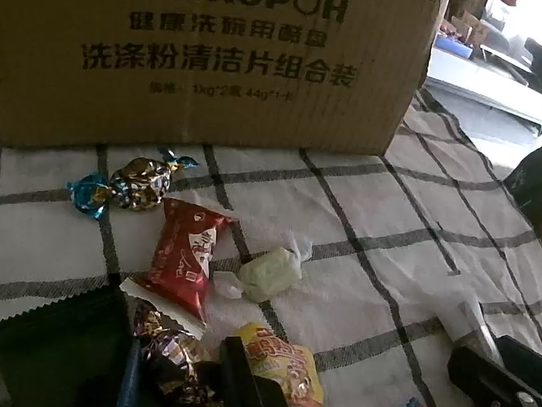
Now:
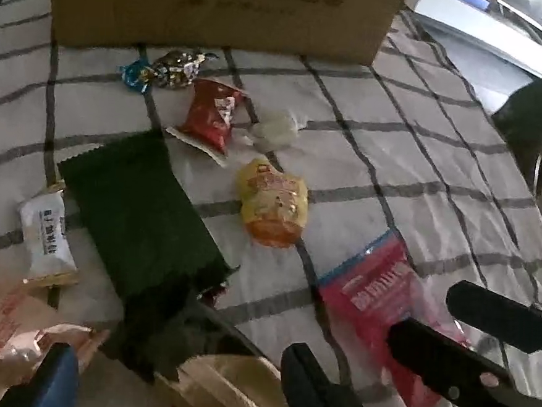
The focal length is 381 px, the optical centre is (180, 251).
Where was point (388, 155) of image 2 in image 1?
[411, 280]
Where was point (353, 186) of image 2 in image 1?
[372, 336]
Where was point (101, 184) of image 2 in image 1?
[37, 366]
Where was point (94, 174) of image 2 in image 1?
[28, 347]
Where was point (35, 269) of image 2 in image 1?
out of view
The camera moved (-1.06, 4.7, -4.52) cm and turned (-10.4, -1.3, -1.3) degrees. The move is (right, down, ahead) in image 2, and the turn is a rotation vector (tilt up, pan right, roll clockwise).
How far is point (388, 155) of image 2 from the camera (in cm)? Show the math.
In image 1: (411, 280)
Lens distortion: too large to triangulate
Estimated depth: about 20.6 cm
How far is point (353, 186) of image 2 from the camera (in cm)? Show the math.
In image 1: (372, 336)
Lens distortion: too large to triangulate
Estimated depth: about 19.2 cm
